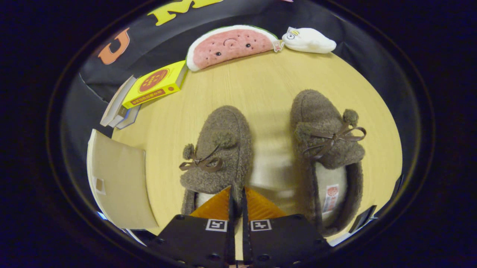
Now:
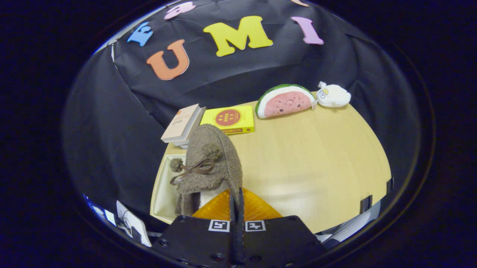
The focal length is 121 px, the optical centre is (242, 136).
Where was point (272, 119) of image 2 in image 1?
[208, 70]
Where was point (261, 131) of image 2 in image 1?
[191, 89]
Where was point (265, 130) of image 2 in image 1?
[197, 85]
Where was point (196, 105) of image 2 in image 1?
[131, 77]
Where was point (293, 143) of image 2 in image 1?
[232, 99]
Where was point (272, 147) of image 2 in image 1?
[195, 109]
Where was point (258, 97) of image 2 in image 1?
hidden
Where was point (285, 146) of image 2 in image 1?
[215, 104]
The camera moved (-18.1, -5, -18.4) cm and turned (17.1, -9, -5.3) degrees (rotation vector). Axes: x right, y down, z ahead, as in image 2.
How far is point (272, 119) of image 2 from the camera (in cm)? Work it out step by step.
Match in image 1: (208, 70)
Lens distortion: too large to triangulate
Depth by eye ≈ 58.0 cm
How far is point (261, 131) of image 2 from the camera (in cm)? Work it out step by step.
Match in image 1: (191, 89)
Lens distortion: too large to triangulate
Depth by eye ≈ 53.7 cm
